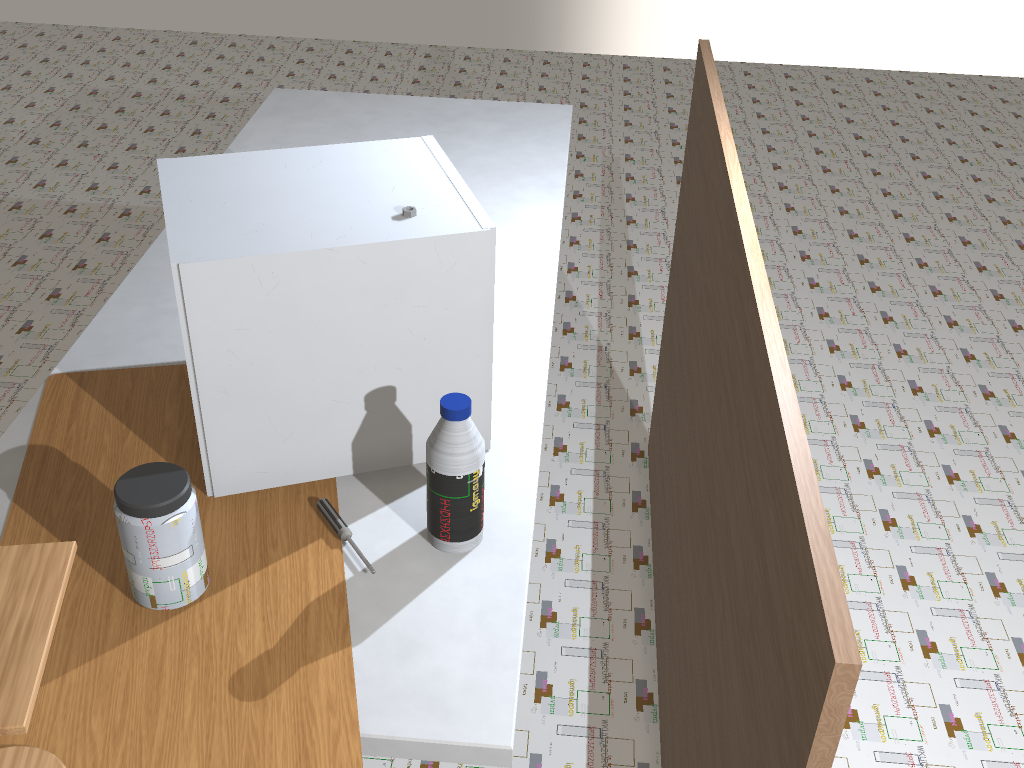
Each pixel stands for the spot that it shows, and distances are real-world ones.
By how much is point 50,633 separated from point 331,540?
392mm

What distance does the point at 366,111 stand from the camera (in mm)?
2168

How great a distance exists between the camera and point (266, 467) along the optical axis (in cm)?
117.4

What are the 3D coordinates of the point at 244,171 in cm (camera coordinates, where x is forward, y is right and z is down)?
(120.3, -29.3, -23.3)

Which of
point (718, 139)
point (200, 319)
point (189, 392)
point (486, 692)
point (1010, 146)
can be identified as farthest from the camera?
point (1010, 146)

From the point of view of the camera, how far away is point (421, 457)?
1232 mm

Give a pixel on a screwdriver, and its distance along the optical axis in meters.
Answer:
(340,527), 1.121 meters

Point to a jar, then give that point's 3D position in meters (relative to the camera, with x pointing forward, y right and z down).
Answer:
(161, 535), at (0.980, -0.312, 0.135)

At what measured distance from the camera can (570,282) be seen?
340.8 cm

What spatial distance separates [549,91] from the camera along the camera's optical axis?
16.026 feet

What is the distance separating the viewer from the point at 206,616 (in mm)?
1031

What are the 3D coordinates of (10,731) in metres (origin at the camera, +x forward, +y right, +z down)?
(0.689, -0.315, 0.218)

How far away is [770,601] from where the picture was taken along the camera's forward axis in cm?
107.9

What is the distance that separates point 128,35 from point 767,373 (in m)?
5.010

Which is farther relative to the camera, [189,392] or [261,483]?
[189,392]

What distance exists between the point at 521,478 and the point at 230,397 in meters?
0.328

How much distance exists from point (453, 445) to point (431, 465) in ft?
0.115

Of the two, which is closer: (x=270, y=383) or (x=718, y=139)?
(x=270, y=383)

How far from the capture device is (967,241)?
3.741 m
